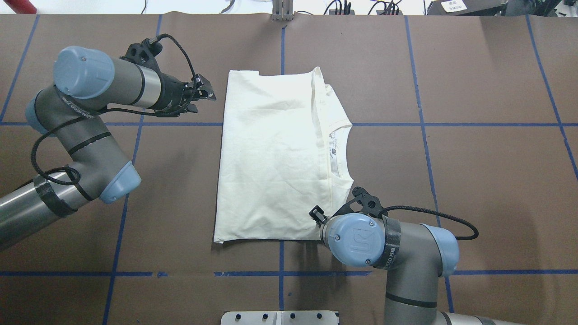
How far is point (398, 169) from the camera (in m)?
0.854
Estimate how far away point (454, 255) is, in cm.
47.0
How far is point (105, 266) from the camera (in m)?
0.759
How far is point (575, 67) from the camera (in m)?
0.979
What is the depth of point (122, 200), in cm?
81.9
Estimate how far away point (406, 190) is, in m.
0.830
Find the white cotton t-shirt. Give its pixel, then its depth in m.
(284, 137), 0.875 m
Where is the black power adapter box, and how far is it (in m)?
(436, 7), 1.117 m
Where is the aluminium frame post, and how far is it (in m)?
(282, 10), 0.992 m
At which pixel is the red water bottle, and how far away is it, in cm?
(19, 6), 112.4 cm
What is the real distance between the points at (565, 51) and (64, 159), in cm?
152.5
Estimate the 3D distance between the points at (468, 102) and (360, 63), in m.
0.337
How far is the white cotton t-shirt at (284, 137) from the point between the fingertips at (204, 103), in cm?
23.2
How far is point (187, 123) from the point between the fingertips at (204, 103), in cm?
15.4
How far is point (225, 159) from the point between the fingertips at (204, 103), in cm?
15.8
